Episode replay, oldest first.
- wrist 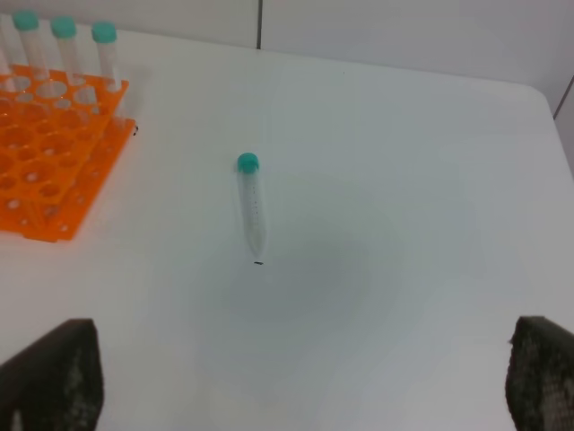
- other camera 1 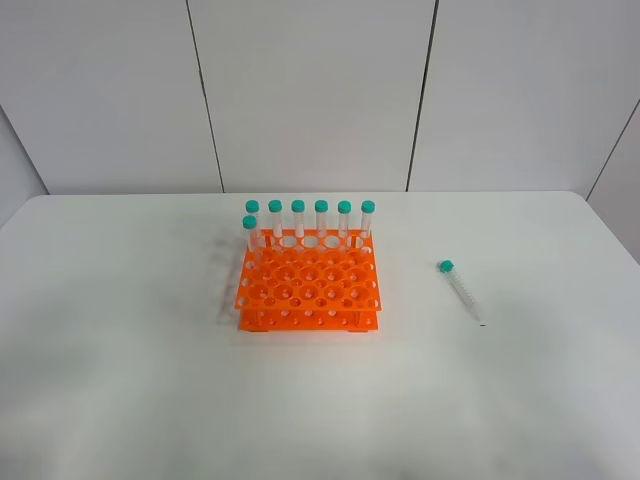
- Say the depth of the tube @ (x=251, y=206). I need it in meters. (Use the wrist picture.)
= 0.519
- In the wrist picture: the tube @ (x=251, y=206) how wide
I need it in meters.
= 0.022
